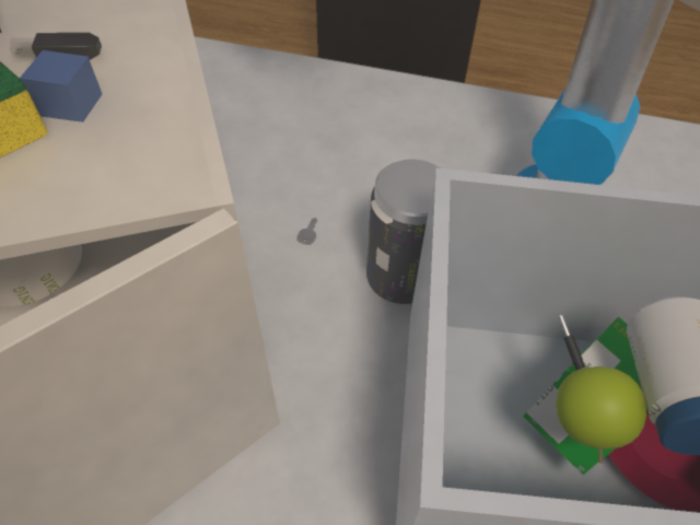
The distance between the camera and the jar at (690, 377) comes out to 37.7 cm.
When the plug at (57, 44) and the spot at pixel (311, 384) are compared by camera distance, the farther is the spot at pixel (311, 384).
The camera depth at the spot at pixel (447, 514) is 32.1 cm.
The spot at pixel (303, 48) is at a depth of 226.0 cm.
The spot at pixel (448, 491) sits 31.9 cm from the camera.
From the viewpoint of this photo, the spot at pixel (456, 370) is 60.3 cm away.
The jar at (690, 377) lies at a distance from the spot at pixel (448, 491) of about 18.7 cm.
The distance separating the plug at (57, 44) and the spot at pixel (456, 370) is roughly 44.0 cm.
